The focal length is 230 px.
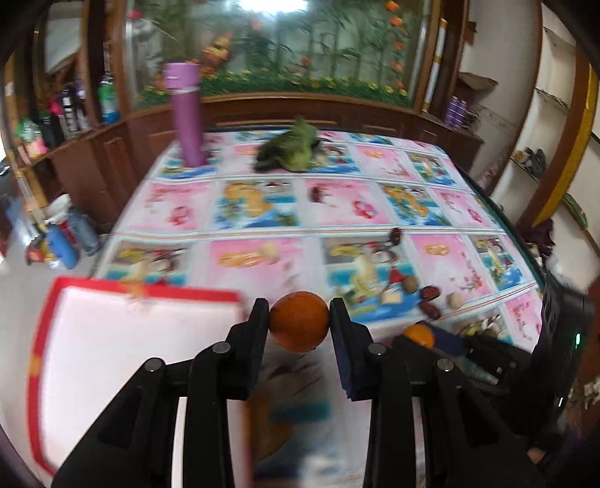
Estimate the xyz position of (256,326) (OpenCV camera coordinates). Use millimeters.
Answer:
(-17, 33, 92)

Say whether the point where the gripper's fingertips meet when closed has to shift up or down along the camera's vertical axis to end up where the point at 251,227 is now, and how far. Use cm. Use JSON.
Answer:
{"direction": "up", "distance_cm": 6.3}

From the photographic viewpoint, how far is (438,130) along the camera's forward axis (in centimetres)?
115.5

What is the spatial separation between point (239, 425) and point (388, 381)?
6.32 inches

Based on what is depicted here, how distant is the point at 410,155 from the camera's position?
522 mm

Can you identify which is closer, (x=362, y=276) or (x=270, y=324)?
(x=270, y=324)

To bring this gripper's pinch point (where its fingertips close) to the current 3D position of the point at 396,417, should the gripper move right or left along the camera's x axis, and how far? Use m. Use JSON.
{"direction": "right", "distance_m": 0.027}

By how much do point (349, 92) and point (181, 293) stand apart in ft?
4.458

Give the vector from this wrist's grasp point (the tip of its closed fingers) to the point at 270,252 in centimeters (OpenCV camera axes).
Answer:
(-3.4, -2.9, 15.7)

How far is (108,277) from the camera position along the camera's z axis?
22.2cm

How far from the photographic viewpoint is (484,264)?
302 mm

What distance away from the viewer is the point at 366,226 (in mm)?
333

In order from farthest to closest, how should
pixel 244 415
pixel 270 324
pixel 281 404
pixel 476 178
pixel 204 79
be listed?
pixel 476 178
pixel 204 79
pixel 281 404
pixel 244 415
pixel 270 324

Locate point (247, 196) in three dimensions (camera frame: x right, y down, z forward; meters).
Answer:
(-0.080, -0.081, 0.361)

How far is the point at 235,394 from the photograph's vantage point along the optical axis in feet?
0.212

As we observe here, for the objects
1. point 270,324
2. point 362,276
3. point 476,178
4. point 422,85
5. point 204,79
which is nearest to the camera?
point 270,324

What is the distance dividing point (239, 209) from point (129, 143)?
123.3cm

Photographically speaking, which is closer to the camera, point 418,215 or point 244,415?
point 244,415

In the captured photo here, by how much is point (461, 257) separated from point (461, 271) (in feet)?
0.107

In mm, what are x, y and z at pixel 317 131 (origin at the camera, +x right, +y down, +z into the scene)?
(39, -226, 410)

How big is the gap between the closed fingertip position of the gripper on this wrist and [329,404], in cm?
11.8

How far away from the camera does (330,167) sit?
17.49 inches

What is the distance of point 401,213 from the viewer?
0.364 metres

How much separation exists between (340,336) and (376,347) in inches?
0.69

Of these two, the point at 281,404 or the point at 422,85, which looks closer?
the point at 281,404

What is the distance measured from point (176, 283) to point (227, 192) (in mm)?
184

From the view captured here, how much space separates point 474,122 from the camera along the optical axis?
3.738 ft
